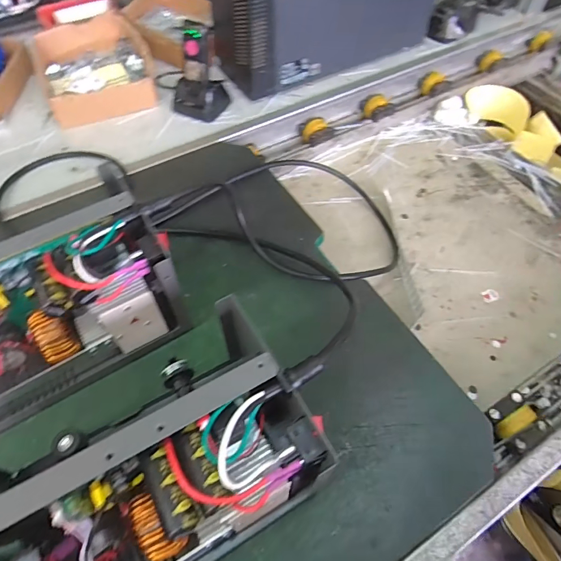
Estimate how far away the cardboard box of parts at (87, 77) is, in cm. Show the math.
Edges: (42, 85), (150, 53)
Physical size ≈ 21.2 cm
Size in the image = √((150 - 42)² + (85 - 53)²) = 113 px
Focal length ≈ 410 px
Distance = focal length · physical size / size in the image = 410 · 21.2 / 113 = 76.9 cm
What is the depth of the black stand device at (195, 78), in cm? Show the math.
Edges: (211, 26), (199, 120)
Physical size ≈ 16.0 cm
Size in the image = √((211 - 199)² + (120 - 26)²) = 95 px
Distance = focal length · physical size / size in the image = 410 · 16.0 / 95 = 69.1 cm
